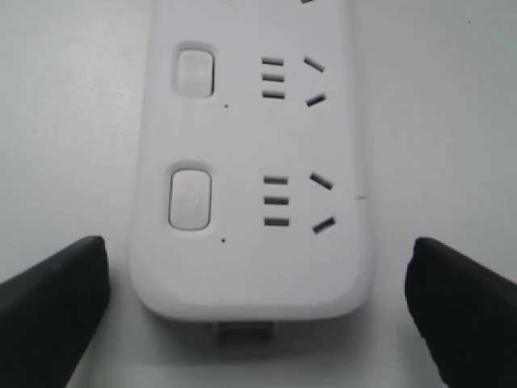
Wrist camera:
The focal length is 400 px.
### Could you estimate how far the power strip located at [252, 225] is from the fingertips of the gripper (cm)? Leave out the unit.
1.9

